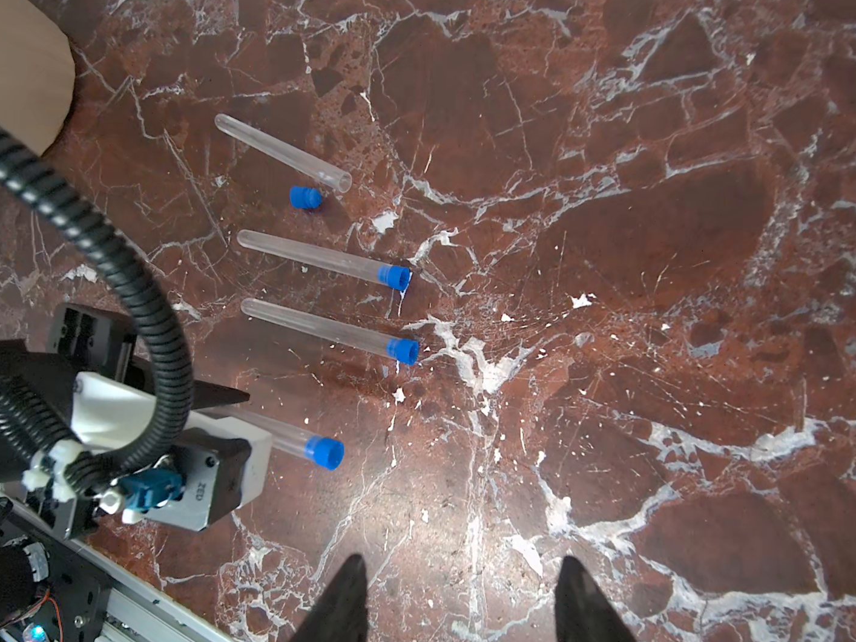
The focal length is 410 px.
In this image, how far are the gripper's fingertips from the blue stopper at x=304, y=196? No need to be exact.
30 cm.
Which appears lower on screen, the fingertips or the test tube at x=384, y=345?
The fingertips.
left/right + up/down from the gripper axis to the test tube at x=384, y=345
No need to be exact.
Left 6 cm / down 5 cm.
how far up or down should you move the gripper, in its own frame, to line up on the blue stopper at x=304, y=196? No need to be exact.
Up 4 cm.
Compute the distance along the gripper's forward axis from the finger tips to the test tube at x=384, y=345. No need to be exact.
20 cm.
